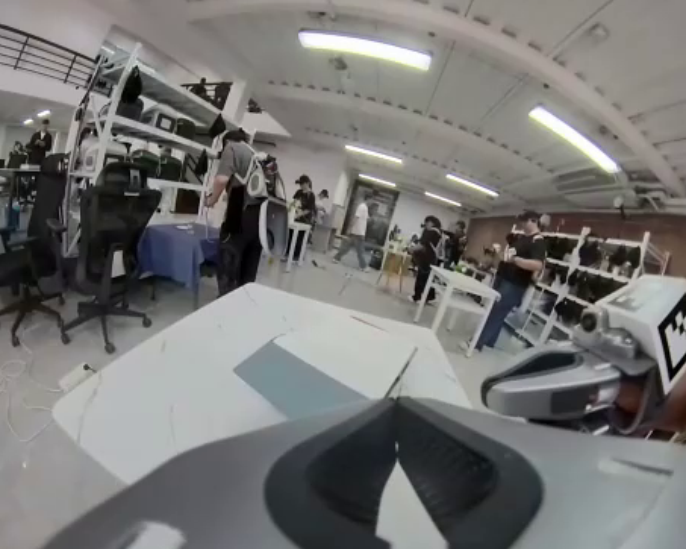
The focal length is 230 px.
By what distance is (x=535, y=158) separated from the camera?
101.87 inches

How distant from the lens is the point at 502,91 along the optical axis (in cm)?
170.0

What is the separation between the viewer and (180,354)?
15.76 inches

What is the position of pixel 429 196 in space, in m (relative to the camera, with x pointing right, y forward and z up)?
(1.839, 4.644, 1.746)

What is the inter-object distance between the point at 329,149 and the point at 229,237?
160.71 inches

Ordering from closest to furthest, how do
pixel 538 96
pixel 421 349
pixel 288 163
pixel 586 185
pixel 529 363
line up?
pixel 529 363 → pixel 421 349 → pixel 538 96 → pixel 586 185 → pixel 288 163

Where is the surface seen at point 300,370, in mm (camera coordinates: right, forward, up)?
(-67, 332, -144)

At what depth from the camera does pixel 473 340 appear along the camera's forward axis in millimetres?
2104

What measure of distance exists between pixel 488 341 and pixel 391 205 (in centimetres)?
345.9

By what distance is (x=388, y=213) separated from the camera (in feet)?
15.90

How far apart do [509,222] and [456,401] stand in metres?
5.33

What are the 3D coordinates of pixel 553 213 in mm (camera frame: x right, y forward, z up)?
(4081, 3297, 1319)

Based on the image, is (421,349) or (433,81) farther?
(433,81)

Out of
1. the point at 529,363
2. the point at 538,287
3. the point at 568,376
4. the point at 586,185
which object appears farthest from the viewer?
the point at 538,287

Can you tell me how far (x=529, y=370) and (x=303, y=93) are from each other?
425.7cm

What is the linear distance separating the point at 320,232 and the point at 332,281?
1.87 meters

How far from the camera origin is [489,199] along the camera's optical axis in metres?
4.33

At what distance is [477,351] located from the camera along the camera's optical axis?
2.33 meters

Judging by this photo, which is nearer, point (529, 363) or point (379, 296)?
point (529, 363)

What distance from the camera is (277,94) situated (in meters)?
3.19

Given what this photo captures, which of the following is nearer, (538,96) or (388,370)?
(388,370)

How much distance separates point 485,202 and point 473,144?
1.87 meters

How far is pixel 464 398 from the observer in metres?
0.43
